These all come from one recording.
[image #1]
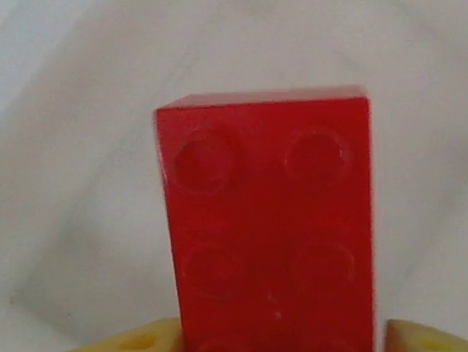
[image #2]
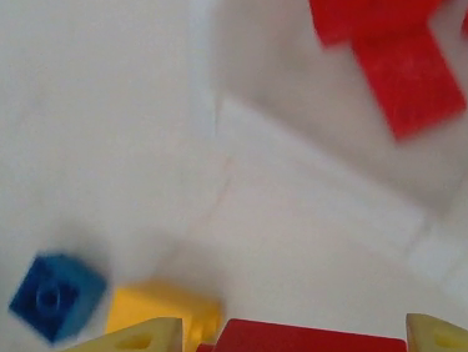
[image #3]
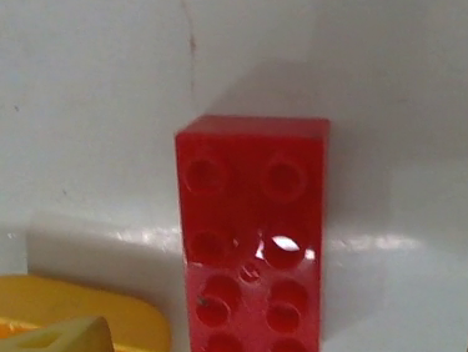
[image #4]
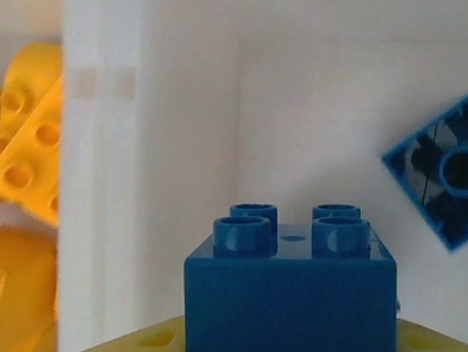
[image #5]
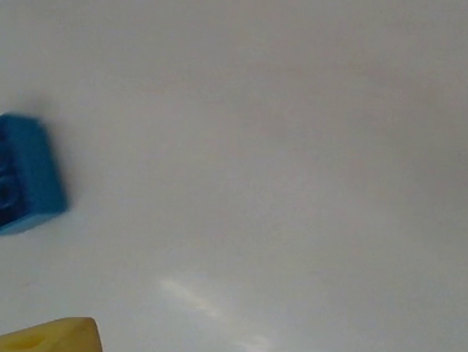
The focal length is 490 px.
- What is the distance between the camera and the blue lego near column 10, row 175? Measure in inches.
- 8.9 inches.
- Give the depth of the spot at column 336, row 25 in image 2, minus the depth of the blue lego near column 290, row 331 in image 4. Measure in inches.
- 4.2 inches.
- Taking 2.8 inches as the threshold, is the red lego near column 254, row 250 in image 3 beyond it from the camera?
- Yes.
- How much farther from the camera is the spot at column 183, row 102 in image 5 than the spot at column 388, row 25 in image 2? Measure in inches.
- 1.2 inches.
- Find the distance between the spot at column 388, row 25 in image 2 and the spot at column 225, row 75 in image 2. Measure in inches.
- 2.6 inches.
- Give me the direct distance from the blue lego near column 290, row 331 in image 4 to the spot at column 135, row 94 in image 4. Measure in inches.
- 2.4 inches.
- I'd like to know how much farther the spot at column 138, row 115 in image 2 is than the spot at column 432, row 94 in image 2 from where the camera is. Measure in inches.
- 2.7 inches.
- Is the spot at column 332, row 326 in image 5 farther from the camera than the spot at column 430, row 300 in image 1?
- Yes.
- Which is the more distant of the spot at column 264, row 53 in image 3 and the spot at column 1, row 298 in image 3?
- The spot at column 1, row 298 in image 3.
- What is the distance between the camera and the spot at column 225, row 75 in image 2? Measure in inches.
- 7.5 inches.
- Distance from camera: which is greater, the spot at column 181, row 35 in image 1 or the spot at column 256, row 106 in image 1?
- The spot at column 181, row 35 in image 1.
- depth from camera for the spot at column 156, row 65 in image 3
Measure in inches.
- 4.7 inches.
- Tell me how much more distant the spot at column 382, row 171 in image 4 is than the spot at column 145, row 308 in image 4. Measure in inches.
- 2.1 inches.
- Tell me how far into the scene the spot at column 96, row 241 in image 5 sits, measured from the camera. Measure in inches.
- 9.1 inches.
